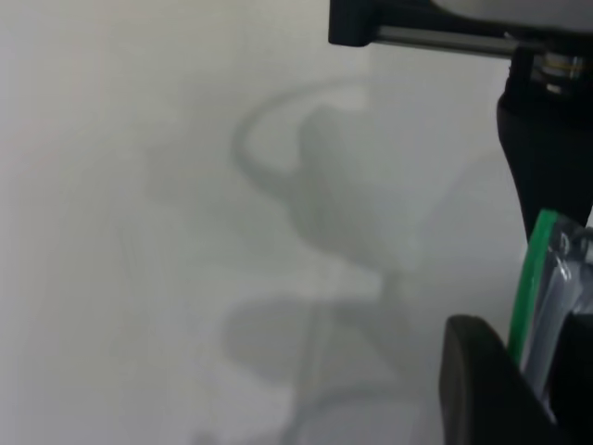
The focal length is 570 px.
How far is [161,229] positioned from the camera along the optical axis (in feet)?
0.852

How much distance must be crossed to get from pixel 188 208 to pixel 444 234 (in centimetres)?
11.7

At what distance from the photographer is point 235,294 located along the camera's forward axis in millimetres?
254

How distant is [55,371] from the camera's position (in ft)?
0.814

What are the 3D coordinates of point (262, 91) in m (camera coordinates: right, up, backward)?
(-0.019, 0.066, -0.272)

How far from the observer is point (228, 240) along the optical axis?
0.259 m

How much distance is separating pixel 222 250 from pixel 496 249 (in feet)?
0.404

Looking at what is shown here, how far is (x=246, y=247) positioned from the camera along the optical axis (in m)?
0.258

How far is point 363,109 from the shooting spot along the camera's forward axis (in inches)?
10.61

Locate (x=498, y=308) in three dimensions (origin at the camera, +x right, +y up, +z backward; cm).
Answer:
(8.6, -3.5, -25.1)

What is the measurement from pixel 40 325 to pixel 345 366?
0.135 metres

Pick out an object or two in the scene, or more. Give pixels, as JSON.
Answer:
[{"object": "green zipper", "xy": [528, 297]}]

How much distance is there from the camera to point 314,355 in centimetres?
24.8

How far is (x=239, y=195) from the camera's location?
0.263 m

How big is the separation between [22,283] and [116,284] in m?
0.041
